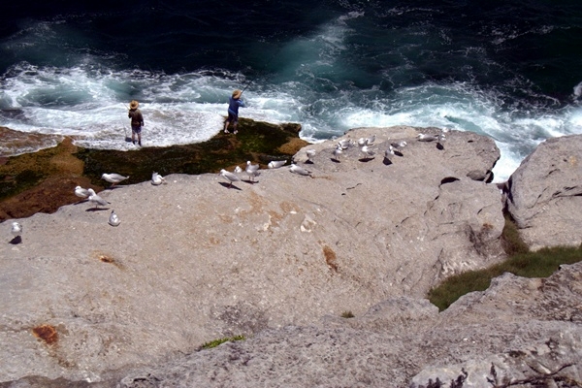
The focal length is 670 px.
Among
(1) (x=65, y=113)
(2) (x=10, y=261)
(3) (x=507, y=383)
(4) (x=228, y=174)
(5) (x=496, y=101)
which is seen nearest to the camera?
(3) (x=507, y=383)

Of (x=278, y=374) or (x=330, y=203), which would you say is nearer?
(x=278, y=374)

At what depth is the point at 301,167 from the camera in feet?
81.4

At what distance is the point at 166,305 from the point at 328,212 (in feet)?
22.2

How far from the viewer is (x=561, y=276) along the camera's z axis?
58.1ft

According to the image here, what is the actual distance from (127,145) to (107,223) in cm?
1213

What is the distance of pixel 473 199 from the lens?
81.9 ft

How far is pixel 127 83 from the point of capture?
135 ft

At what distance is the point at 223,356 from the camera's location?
13992 mm

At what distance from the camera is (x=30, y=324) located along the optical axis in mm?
15047

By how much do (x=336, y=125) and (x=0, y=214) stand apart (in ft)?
63.2

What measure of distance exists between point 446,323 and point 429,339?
137cm

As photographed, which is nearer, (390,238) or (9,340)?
(9,340)

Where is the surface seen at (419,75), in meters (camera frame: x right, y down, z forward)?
(8.68, -8.03, 45.12)

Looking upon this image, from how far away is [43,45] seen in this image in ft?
152

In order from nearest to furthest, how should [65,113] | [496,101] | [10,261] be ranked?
[10,261] → [65,113] → [496,101]

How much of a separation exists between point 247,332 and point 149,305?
2.70 metres

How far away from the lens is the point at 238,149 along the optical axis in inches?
1246

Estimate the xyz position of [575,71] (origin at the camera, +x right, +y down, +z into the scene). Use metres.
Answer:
(19.74, -8.51, 46.31)

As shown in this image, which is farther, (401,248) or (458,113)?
(458,113)

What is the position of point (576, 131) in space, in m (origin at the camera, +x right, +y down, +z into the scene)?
(17.11, -3.75, 40.00)

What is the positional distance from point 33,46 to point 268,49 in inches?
639

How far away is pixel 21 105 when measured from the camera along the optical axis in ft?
125
